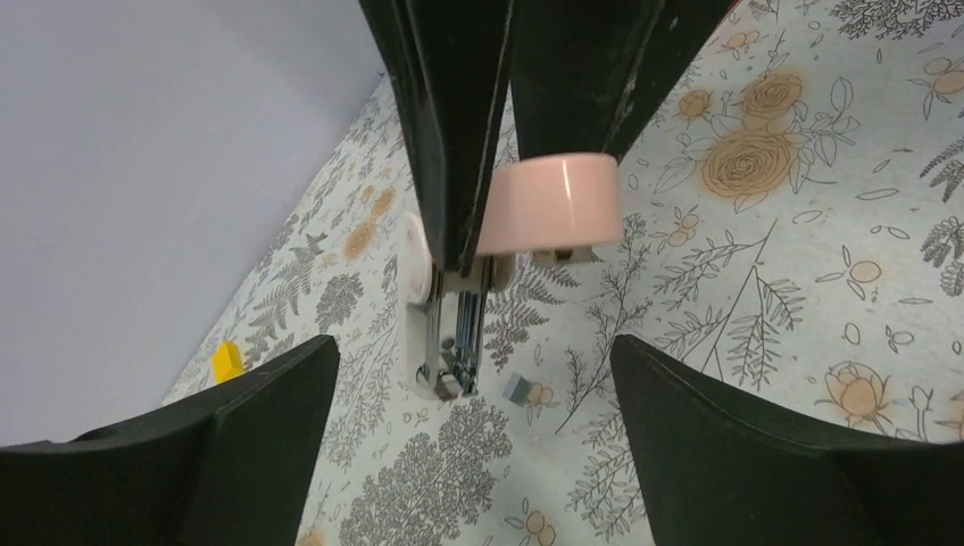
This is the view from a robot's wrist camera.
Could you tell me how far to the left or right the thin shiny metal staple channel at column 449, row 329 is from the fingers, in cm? 0.8 to the left
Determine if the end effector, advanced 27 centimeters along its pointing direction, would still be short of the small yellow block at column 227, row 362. No
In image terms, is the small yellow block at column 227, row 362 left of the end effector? Yes
